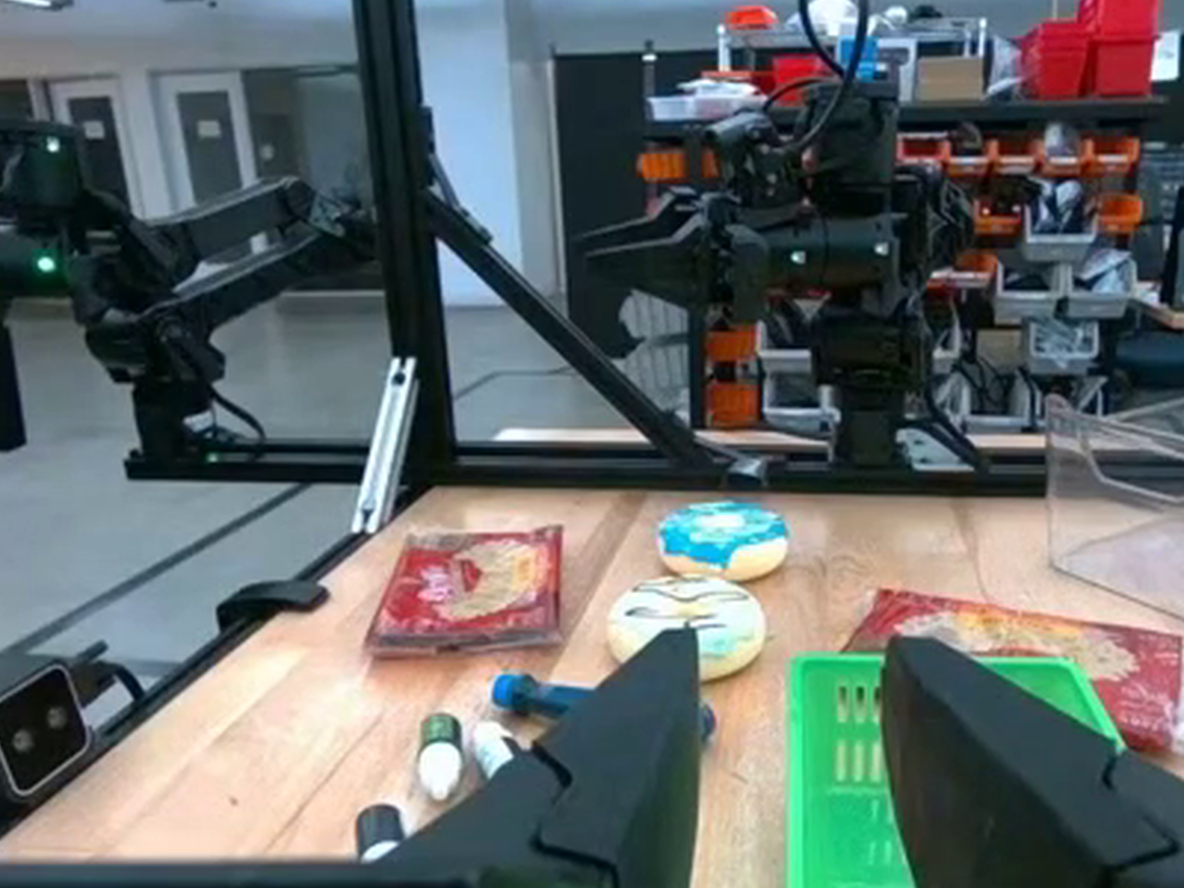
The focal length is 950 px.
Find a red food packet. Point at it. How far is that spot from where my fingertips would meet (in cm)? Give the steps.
Where the fingertips would meet: at (786, 662), depth ≈ 10.9 cm
Red food packet: at (469, 599), depth ≈ 54.0 cm
Ahead = object depth − fingertip depth = 54.0 − 10.9 = 43.1 cm
Right of the fingertips ≈ -13.9 cm
Down from the fingertips ≈ 3.7 cm
Total distance = √(ahead² + right² + down²) = √(43.1² + (-13.9)² + 3.7²) = 45.4 cm
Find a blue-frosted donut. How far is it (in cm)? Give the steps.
Position in the image: (726, 537)
Edges: (658, 530), (784, 549)
Apparent size = √((784 − 658)² + (549 − 530)²) = 127 px
True size ≈ 8.0 cm
Distance = focal length × true size ÷ apparent size = 950 × 8.0 ÷ 127 = 59.8 cm
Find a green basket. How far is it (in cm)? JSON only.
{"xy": [851, 883], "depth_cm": 33.0}
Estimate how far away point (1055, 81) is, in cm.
227.0
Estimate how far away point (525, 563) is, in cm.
58.5
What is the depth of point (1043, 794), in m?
0.066
